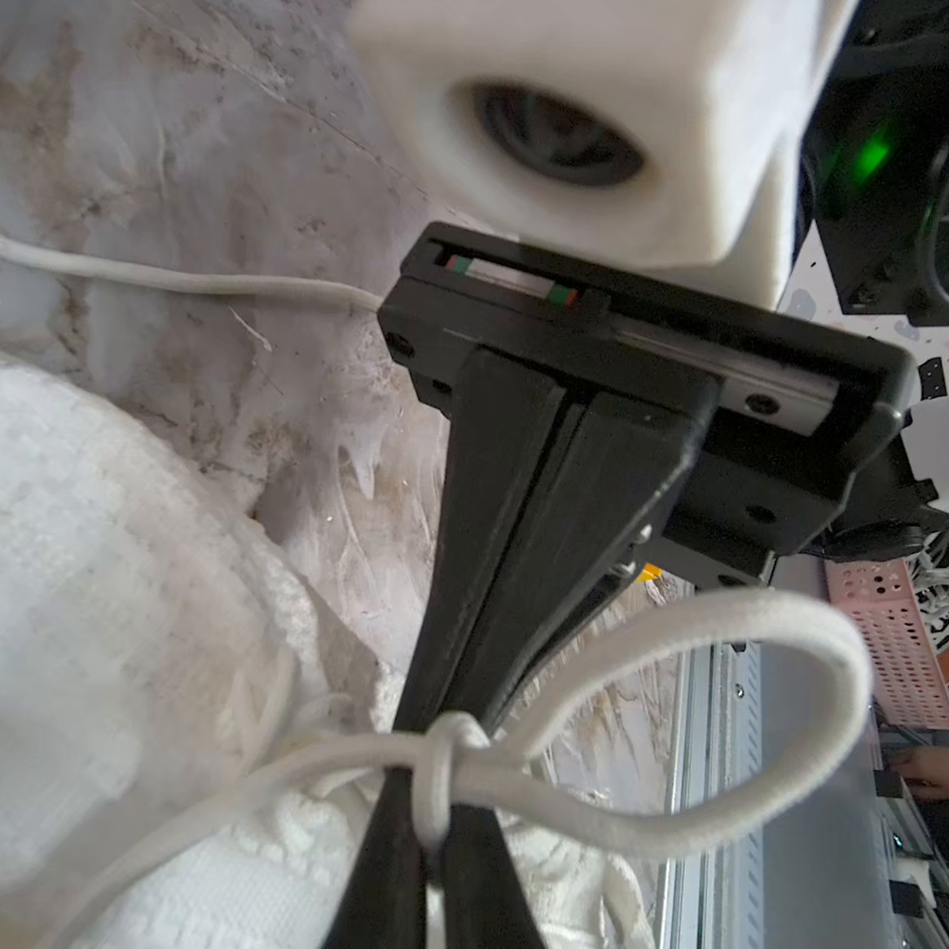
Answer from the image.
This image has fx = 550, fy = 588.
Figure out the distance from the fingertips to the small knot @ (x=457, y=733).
Close to 1.2 cm.
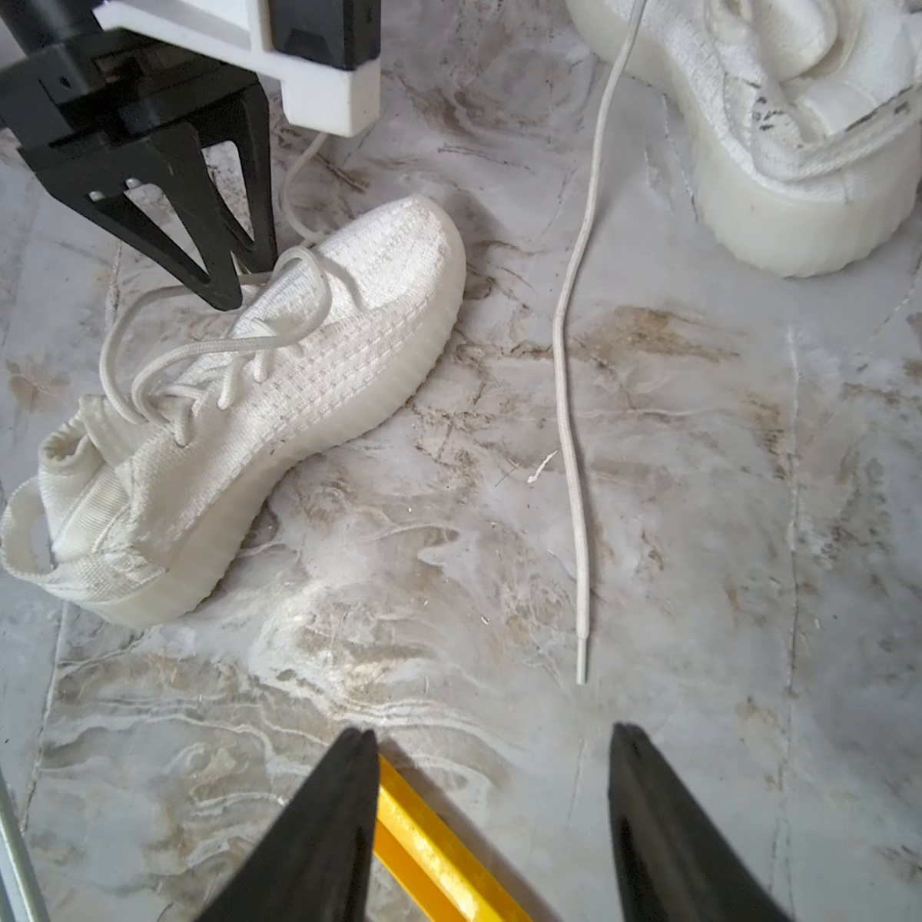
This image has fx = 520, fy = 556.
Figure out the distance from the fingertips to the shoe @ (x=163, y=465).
Close to 17.7 cm.
